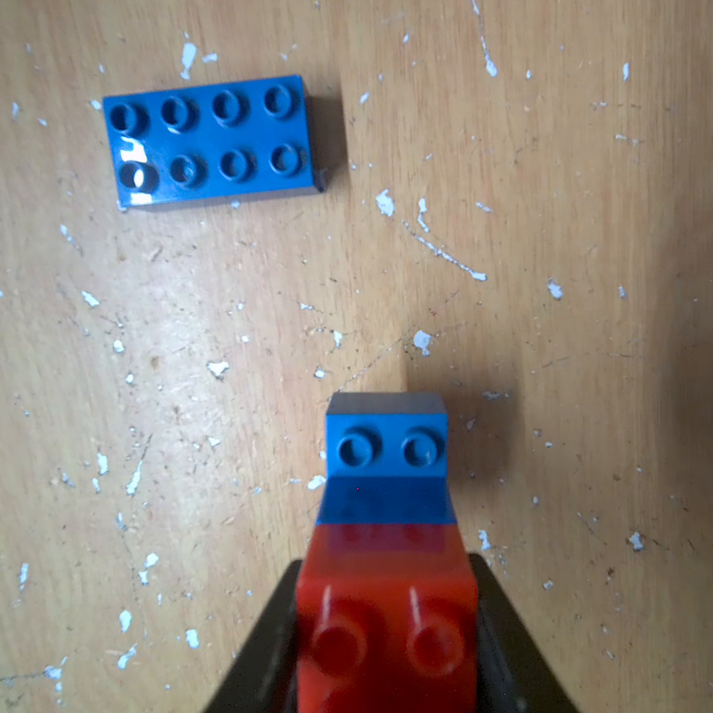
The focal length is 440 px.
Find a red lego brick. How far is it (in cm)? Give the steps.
Pixel: (385, 586)
Endpoints: (298, 624), (475, 624)
Size in the image = 475 - 298 = 177 px
Actual size ≈ 3.1 cm
Distance = focal length · actual size / size in the image = 440 · 3.1 / 177 = 7.7 cm
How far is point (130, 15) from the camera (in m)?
0.148
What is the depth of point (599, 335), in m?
0.163
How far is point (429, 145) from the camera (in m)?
0.153
